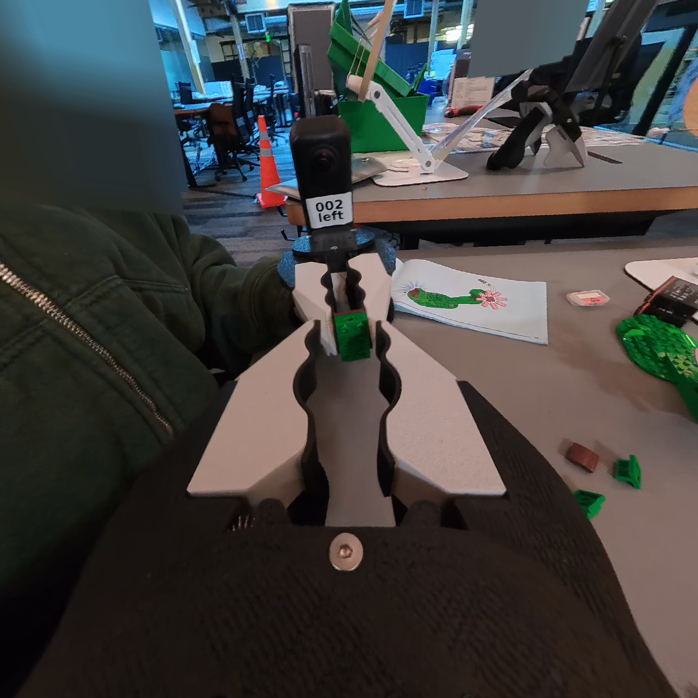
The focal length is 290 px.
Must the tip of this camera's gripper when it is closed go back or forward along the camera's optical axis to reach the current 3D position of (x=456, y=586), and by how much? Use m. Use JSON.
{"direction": "back", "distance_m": 0.107}

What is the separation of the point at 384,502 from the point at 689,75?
3555 mm

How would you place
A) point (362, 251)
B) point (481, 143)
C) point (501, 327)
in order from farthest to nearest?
1. point (481, 143)
2. point (501, 327)
3. point (362, 251)

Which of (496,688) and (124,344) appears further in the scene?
(124,344)

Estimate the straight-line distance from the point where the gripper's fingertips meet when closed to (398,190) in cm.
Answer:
42.2

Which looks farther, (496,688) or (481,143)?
(481,143)

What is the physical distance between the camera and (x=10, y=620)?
153mm

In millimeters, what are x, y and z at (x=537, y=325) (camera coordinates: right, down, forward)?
(214, -27, 331)

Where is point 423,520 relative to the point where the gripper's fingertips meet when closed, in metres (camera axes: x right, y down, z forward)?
(0.015, 0.047, -0.096)

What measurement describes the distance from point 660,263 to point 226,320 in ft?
1.887

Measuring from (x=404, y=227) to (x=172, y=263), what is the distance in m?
0.355

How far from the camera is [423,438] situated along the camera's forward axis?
2.97 inches

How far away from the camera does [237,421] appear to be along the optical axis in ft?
0.263

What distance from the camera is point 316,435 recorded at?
24.9 centimetres

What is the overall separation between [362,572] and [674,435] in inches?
12.28

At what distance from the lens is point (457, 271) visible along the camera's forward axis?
423 mm

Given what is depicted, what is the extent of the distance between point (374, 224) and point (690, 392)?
42.2 centimetres

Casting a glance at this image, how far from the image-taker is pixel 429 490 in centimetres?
6.5

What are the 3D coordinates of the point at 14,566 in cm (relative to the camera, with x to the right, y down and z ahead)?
(-16.4, 10.6, 14.3)

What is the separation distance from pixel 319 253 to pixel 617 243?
512mm

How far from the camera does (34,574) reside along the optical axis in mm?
153

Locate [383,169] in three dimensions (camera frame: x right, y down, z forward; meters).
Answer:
(0.061, -0.320, 0.522)

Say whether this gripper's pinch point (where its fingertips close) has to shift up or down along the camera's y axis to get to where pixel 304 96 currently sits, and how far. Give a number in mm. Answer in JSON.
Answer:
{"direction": "up", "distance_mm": 1040}

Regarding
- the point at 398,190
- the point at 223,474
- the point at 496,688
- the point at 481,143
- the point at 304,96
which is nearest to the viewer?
the point at 496,688

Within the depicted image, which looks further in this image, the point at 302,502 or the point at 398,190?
the point at 398,190

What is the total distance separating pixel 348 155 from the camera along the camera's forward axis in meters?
0.222

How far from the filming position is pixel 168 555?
0.053m
